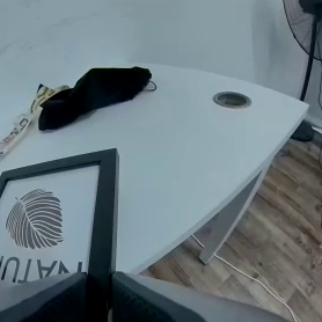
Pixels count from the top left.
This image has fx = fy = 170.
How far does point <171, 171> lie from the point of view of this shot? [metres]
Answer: Roughly 0.213 metres from the viewpoint.
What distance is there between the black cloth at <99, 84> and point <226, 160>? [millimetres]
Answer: They're about 278 millimetres apart.
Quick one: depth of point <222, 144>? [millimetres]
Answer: Its depth is about 242 millimetres.
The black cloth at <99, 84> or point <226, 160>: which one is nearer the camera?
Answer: That would be point <226, 160>.
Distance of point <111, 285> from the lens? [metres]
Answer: It's 0.088 metres away.
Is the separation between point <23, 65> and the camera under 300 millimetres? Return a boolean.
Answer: False
